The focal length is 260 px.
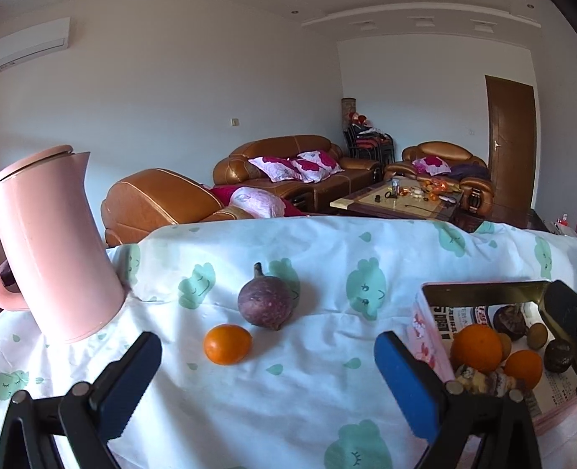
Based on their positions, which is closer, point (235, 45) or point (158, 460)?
point (158, 460)

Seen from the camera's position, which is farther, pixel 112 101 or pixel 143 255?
pixel 112 101

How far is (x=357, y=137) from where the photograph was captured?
384.4cm

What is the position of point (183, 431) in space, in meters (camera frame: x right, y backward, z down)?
(-0.069, -0.124, 0.132)

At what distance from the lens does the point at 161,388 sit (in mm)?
154

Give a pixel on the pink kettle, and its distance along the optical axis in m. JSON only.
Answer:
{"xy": [50, 242], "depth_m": 0.179}

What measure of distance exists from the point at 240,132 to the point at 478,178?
3.03 meters

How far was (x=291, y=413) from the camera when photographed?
0.14 metres

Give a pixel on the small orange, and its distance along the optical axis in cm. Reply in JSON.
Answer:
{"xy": [227, 344], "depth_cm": 18.3}

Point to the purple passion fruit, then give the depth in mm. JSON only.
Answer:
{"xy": [264, 303], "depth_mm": 213}

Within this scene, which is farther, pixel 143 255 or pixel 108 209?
pixel 108 209

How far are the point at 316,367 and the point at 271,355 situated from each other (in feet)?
0.13

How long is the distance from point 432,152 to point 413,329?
3948 millimetres

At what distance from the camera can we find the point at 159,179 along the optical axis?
3.704 feet

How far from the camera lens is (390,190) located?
1.93 metres

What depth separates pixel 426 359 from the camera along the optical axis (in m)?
0.15

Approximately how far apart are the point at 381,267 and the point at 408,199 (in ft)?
5.50

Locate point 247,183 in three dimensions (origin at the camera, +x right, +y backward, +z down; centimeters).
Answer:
(-36.6, -230.8, -47.3)

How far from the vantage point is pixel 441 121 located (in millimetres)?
3317

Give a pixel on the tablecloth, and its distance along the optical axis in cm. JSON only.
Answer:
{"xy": [258, 426], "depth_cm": 13.4}

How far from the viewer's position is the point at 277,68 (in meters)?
2.94
